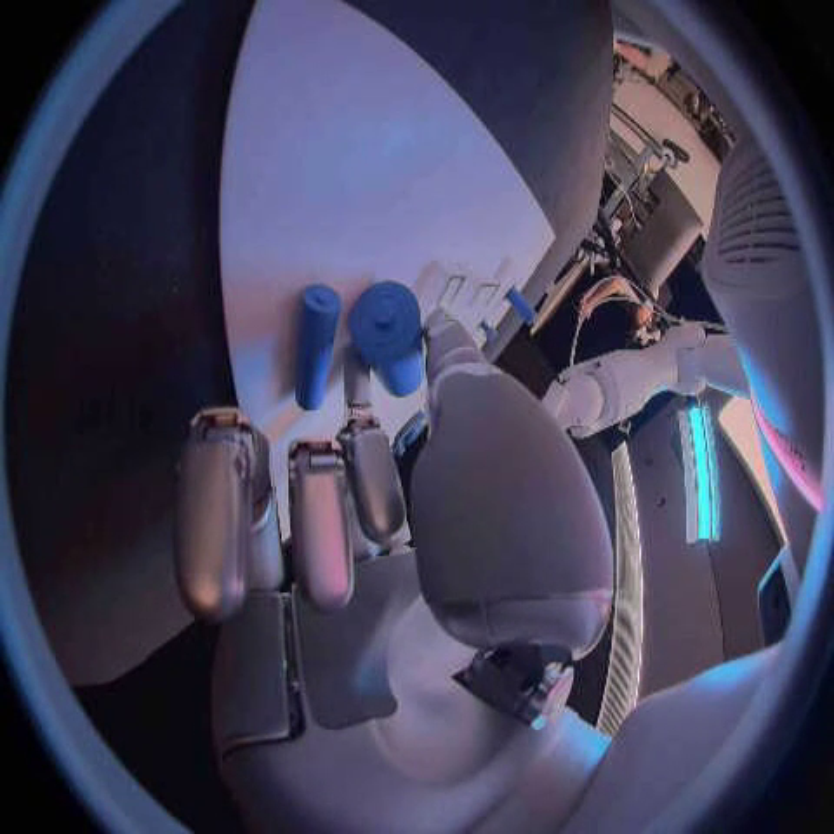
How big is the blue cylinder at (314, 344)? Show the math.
Actual size ≈ 4.8 cm
Edges: (307, 410), (322, 285)
Apparent size = sqrt((322 - 307)^2 + (410 - 285)^2) = 126 px
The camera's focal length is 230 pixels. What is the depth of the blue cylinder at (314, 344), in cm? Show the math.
Depth = focal length * actual size / apparent size = 230 * 4.8 / 126 = 8.8 cm
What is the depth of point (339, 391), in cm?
15.0
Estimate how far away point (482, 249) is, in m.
0.155
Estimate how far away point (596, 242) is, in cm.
59.2
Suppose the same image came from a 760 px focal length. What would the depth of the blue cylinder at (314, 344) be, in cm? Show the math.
Depth = focal length * actual size / apparent size = 760 * 4.8 / 126 = 29.0 cm
